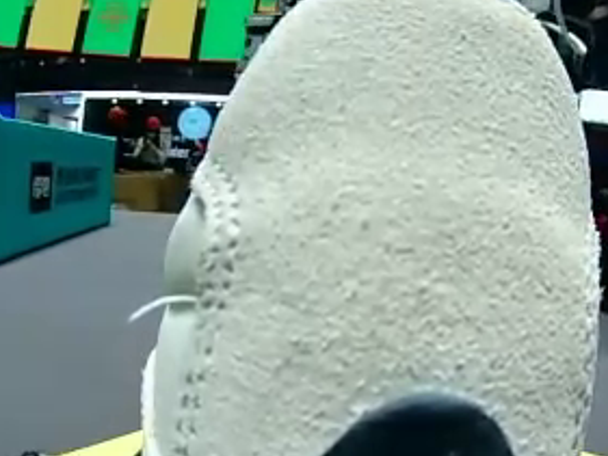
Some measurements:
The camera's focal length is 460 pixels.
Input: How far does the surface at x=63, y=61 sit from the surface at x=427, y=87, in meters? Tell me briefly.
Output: Best guess: 5.730m.
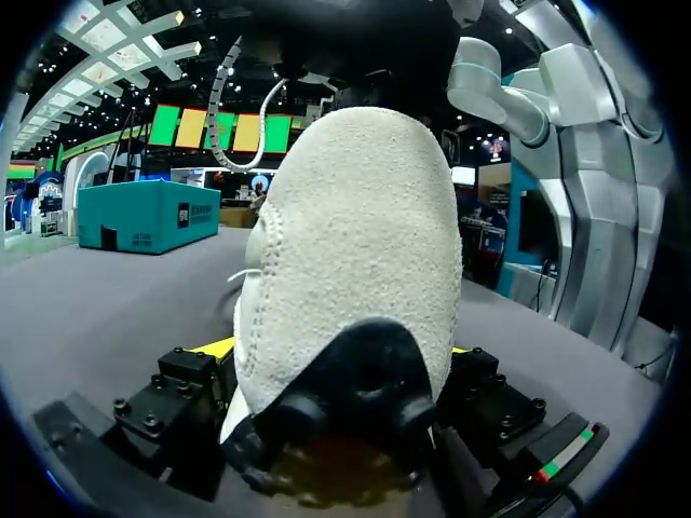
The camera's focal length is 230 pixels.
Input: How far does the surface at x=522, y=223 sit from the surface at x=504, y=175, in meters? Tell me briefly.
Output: Best guess: 3.186m.
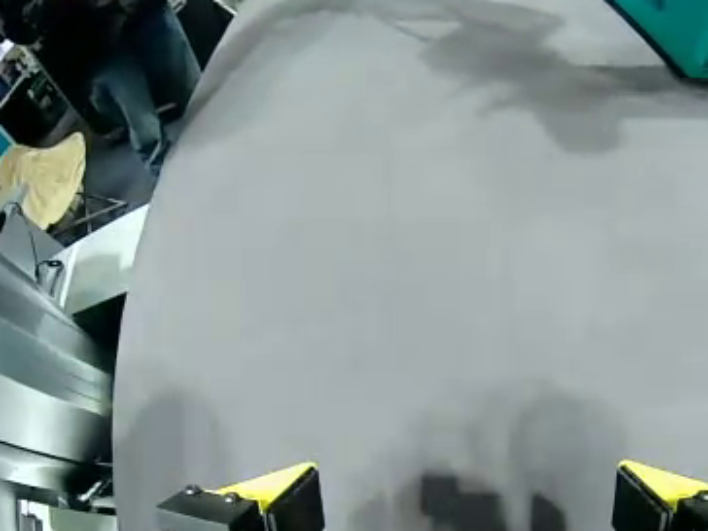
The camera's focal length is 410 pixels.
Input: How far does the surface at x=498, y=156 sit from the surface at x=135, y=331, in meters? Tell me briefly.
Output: Best guess: 0.360m.
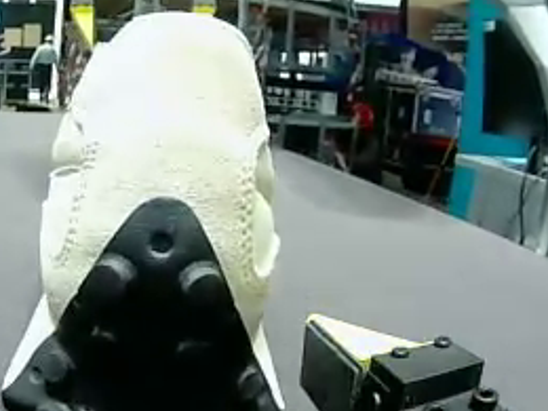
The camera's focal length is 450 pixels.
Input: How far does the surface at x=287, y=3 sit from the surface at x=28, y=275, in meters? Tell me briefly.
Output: Best guess: 2.675m.
